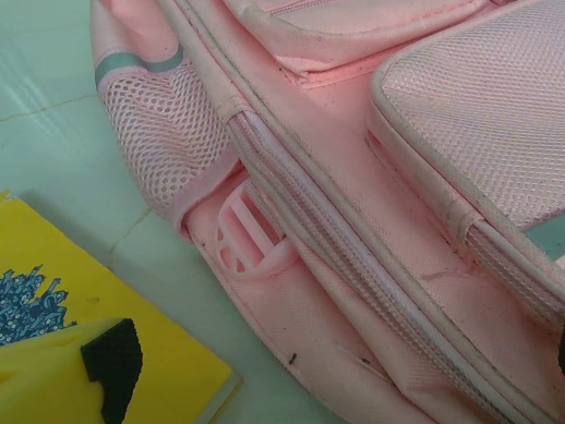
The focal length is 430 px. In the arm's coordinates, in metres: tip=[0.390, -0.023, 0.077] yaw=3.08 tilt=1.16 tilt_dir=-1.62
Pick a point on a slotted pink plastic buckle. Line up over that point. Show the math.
Slotted pink plastic buckle: pixel (251, 247)
Going straight down, the gripper lands at: (355, 389)
Gap right in the picture ≈ -0.036 m
Gap up in the picture ≈ 0.044 m
Picture right, in the arm's axes = (cos(yaw), sin(yaw)) = (cos(3.08), sin(3.08)) = (-0.998, 0.062)
Picture up, in the arm's axes = (-sin(yaw), cos(yaw)) = (-0.062, -0.998)
Move = gap right × picture right + gap up × picture up = -0.036 × (-0.998, 0.062) + 0.044 × (-0.062, -0.998) = (0.033, -0.046) m
New position = tip + move = (0.390, -0.023) + (0.033, -0.046) = (0.423, -0.069) m
Distance to move = √(0.033² + (-0.046)²) = 0.057 m
Lined up to begin with (within 0.02 m)? 0.057 ≥ 0.02, so no
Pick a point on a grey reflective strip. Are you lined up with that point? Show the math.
Grey reflective strip: pixel (559, 234)
Going straight down, the gripper lands at: (355, 389)
Gap right in the picture ≈ 0.052 m
Gap up in the picture ≈ 0.023 m
Picture right, in the arm's axes = (cos(yaw), sin(yaw)) = (cos(3.08), sin(3.08)) = (-0.998, 0.062)
Picture up, in the arm's axes = (-sin(yaw), cos(yaw)) = (-0.062, -0.998)
Move = gap right × picture right + gap up × picture up = 0.052 × (-0.998, 0.062) + 0.023 × (-0.062, -0.998) = (-0.053, -0.020) m
New position = tip + move = (0.390, -0.023) + (-0.053, -0.020) = (0.337, -0.043) m
Distance to move = √((-0.053)² + (-0.020)²) = 0.057 m
Lined up (within 0.02 m)? 0.057 ≥ 0.02, so no
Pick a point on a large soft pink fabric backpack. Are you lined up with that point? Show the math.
Large soft pink fabric backpack: pixel (406, 222)
Going straight down, the gripper lands at: (355, 389)
Gap right in the picture ≈ 0.016 m
Gap up in the picture ≈ 0.037 m
Picture right, in the arm's axes = (cos(yaw), sin(yaw)) = (cos(3.08), sin(3.08)) = (-0.998, 0.062)
Picture up, in the arm's axes = (-sin(yaw), cos(yaw)) = (-0.062, -0.998)
Move = gap right × picture right + gap up × picture up = 0.016 × (-0.998, 0.062) + 0.037 × (-0.062, -0.998) = (-0.018, -0.036) m
New position = tip + move = (0.390, -0.023) + (-0.018, -0.036) = (0.372, -0.059) m
Distance to move = √((-0.018)² + (-0.036)²) = 0.040 m
Lined up (within 0.02 m)? 0.040 ≥ 0.02, so no
